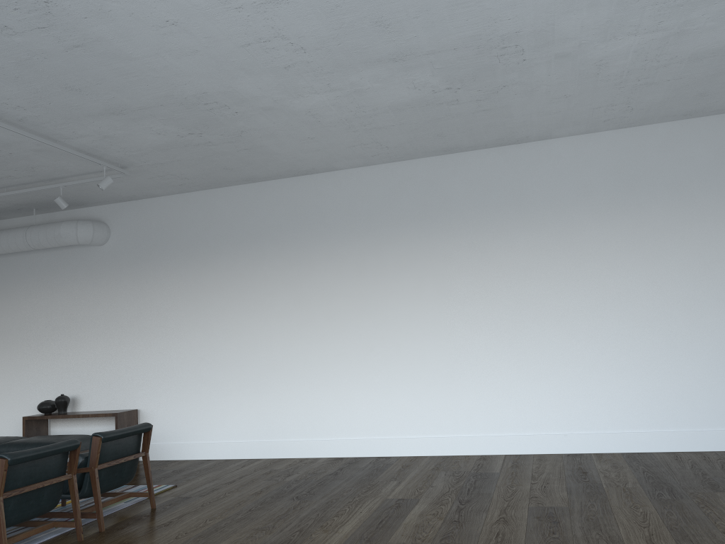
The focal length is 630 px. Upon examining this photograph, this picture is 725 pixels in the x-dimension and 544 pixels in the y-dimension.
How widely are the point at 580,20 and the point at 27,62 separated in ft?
12.1

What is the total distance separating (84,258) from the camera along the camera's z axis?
8114 mm

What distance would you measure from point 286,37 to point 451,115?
2.09m

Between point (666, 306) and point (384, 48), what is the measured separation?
3850mm

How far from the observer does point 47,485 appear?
416 cm

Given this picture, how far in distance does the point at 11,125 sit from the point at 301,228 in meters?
3.11

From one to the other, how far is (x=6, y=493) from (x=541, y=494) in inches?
145

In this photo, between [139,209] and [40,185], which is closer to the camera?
[40,185]

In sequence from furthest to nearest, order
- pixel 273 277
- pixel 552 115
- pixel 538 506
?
pixel 273 277, pixel 552 115, pixel 538 506

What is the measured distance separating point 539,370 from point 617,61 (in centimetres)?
307

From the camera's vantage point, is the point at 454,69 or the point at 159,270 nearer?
the point at 454,69

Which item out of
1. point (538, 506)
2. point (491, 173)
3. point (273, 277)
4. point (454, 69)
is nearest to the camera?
point (538, 506)

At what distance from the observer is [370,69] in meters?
4.63

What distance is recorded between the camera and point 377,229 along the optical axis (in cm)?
704

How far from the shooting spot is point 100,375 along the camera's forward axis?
25.9 ft

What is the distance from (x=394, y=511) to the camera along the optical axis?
4558 mm

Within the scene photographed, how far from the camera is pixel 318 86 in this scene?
489 centimetres

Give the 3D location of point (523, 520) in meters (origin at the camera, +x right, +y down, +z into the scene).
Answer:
(1.05, 1.63, 4.10)

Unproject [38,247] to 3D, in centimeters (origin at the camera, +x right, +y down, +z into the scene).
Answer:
(-409, -31, 792)

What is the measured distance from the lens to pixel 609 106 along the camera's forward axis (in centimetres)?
575

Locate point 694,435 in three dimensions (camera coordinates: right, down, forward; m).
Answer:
(3.15, 1.56, 5.96)

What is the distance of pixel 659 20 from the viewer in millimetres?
4187

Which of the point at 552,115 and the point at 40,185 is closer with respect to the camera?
the point at 552,115
